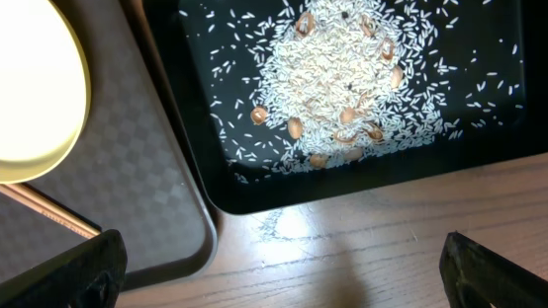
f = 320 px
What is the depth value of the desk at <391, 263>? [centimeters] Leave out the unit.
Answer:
30.6
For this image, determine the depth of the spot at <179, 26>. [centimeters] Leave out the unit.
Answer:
24.9
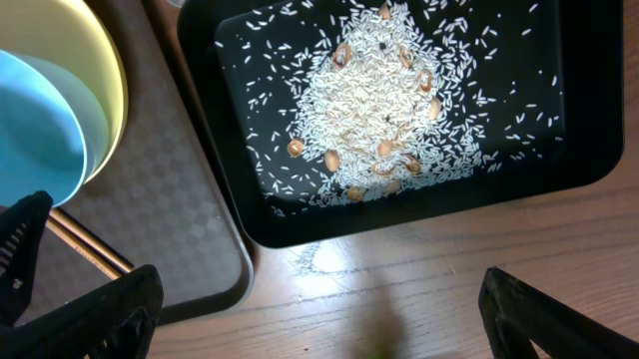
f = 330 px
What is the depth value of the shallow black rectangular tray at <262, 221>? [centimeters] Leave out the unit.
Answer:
27.5
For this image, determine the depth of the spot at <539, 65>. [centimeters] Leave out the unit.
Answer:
23.7
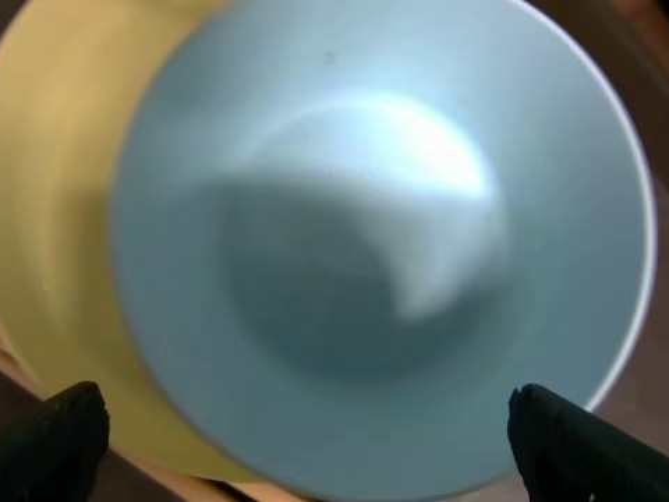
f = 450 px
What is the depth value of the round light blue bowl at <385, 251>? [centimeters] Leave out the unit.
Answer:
14.7
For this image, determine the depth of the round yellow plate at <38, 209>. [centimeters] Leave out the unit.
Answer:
14.2
